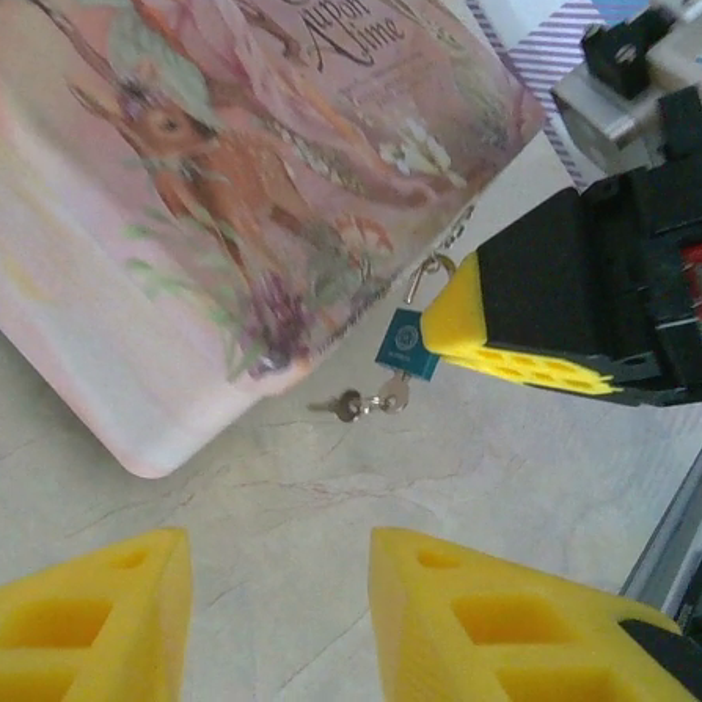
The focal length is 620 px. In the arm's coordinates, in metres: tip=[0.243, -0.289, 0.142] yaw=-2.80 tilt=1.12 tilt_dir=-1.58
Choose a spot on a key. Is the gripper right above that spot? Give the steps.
Key: pixel (344, 404)
Where the gripper would land: (32, 631)
Error right in the picture ≈ 0.122 m
Error up in the picture ≈ 0.102 m
Picture right, in the arm's axes = (cos(yaw), sin(yaw)) = (cos(-2.80), sin(-2.80)) = (-0.942, -0.335)
Picture up, in the arm's axes = (-sin(yaw), cos(yaw)) = (0.335, -0.942)
Move = error right × picture right + error up × picture up = 0.122 × (-0.942, -0.335) + 0.102 × (0.335, -0.942) = (-0.081, -0.137) m
Goal = tip + move = (0.243, -0.289) + (-0.081, -0.137) = (0.162, -0.426) m
Distance to move = √((-0.081)² + (-0.137)²) = 0.159 m
Lined up (within 0.02 m)? 0.159 ≥ 0.02, so no
